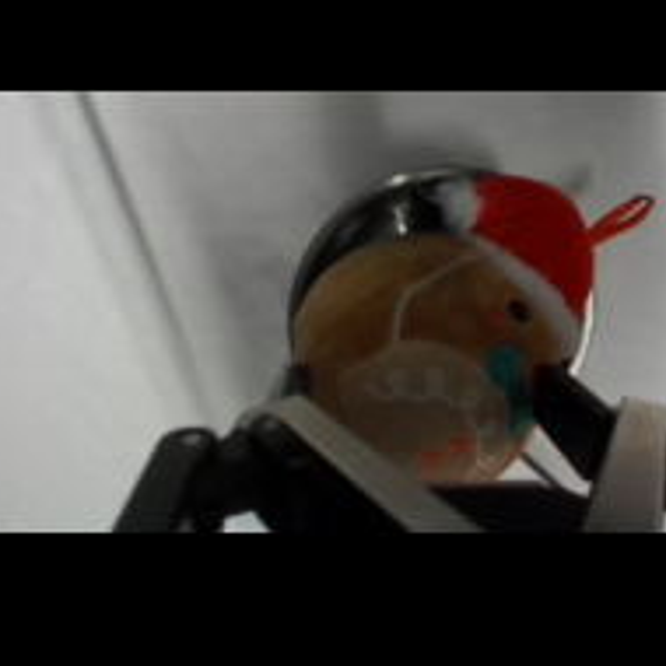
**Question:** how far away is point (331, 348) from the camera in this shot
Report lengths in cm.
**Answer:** 13.8 cm or so.

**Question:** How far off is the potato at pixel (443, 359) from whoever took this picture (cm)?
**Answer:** The potato at pixel (443, 359) sits about 13.0 cm away.

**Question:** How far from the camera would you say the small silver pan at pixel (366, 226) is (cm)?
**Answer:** The camera is 15.9 cm from the small silver pan at pixel (366, 226).

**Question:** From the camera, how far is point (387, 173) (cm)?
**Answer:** Point (387, 173) sits about 20.8 cm away.

